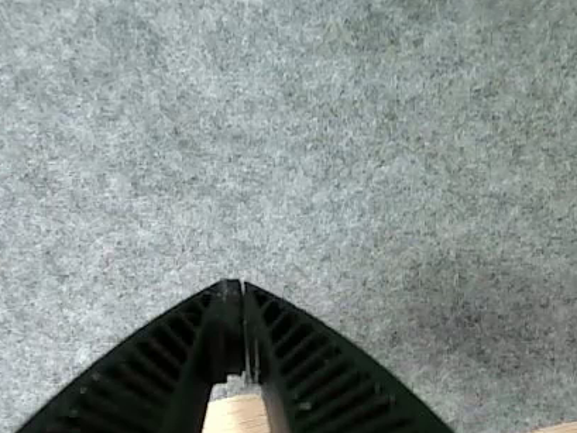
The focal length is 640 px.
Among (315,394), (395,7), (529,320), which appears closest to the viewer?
(315,394)

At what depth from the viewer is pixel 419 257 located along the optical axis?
0.767 ft

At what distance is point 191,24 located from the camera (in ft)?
0.673

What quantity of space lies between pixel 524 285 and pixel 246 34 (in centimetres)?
13.4

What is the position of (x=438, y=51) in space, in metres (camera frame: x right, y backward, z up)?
(0.049, -0.210, 0.054)

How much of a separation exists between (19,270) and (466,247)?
0.532 ft

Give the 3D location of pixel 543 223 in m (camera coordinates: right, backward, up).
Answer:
(0.090, -0.231, -0.002)

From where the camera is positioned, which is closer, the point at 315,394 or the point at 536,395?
the point at 315,394

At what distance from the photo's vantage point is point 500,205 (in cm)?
22.8

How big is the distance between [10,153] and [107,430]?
0.155 meters

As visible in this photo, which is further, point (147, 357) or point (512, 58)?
point (512, 58)

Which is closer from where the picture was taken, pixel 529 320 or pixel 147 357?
pixel 147 357

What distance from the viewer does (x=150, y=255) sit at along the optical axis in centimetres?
23.2

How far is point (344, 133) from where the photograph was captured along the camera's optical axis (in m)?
0.218

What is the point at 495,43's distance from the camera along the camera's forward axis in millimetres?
210

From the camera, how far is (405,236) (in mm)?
231

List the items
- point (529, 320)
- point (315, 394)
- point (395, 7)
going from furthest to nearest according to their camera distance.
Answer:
point (529, 320) > point (395, 7) > point (315, 394)

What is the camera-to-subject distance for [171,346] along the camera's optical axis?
113 mm

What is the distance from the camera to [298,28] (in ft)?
0.678

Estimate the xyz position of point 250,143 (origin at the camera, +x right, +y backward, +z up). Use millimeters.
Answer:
(-13, -219, 25)

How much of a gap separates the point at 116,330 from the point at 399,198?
0.116 m

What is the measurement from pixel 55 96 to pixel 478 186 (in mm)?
148

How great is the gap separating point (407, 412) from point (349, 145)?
13.7 cm
